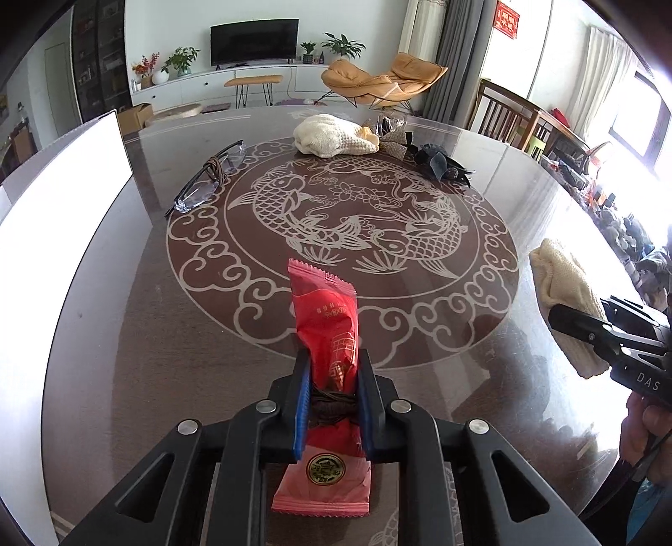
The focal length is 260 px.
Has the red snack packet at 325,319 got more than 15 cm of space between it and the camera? No.
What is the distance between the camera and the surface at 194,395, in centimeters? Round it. 12 cm.
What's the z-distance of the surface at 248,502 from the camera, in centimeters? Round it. 4 cm.
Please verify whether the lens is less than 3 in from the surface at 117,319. No.
